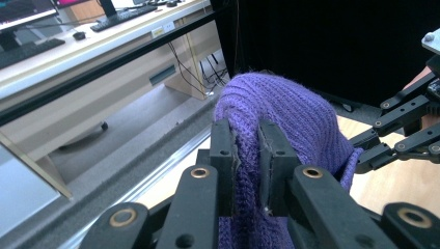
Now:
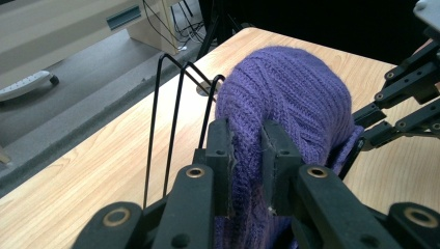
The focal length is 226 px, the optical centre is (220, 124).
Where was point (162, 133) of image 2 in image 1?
hidden
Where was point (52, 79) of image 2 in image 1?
[103, 125]
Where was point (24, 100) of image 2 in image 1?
[81, 143]
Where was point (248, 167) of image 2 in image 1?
moved
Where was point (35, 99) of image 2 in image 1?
[90, 142]
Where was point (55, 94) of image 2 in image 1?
[105, 138]
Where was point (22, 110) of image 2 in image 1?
[79, 152]
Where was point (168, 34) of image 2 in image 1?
[197, 84]
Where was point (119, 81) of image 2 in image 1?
[157, 125]
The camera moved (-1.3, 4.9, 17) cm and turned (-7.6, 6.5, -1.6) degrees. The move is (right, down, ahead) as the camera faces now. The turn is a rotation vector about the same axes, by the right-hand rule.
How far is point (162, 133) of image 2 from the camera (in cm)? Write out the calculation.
In image 1: hidden, so can't triangulate
Estimated depth ≈ 36.3 cm
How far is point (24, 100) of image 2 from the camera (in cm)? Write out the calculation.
In image 1: (81, 143)
Lens distortion: small
Without the rotation = (81, 143) rotated by (7.6, -6.5, 1.6) degrees = (43, 109)
Parallax in x = 43 - 24 = 19 px
Pixels from centre = 43 - 220 = -177 px
Depth = (focal length · move right - pixels from centre · move ahead) / parallax = (226 · (-1.3) - (-177) · 17) / 19 = (-293.8 - (-3009)) / 19 = 2715.2 / 19 = 142.9 cm
